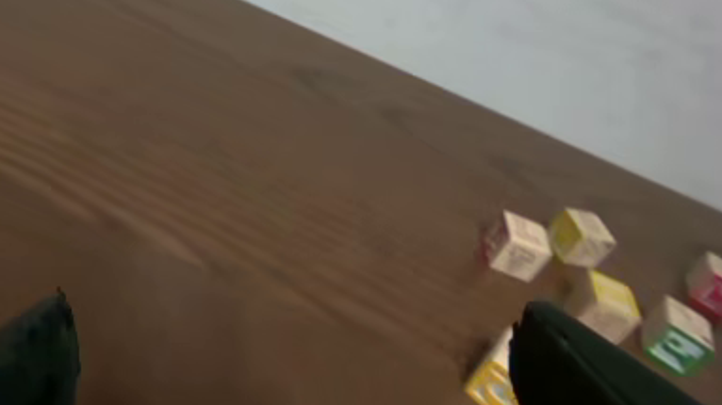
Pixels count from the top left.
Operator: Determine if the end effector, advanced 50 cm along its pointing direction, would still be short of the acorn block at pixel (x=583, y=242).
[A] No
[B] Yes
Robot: [A] No
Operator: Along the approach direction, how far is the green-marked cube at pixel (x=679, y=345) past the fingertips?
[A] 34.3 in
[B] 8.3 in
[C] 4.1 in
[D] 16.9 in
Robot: [B] 8.3 in
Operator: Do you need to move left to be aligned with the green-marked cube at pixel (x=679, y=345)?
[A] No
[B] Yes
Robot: [A] No
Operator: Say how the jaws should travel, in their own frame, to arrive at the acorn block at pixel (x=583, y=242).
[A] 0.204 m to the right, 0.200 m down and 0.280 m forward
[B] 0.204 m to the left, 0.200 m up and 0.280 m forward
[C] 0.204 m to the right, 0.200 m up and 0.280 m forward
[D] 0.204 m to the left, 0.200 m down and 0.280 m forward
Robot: [A] 0.204 m to the right, 0.200 m down and 0.280 m forward
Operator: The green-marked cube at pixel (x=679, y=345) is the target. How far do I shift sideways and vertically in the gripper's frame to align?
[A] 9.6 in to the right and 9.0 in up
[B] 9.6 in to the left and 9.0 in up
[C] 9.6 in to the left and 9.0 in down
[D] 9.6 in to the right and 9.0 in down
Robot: [D] 9.6 in to the right and 9.0 in down
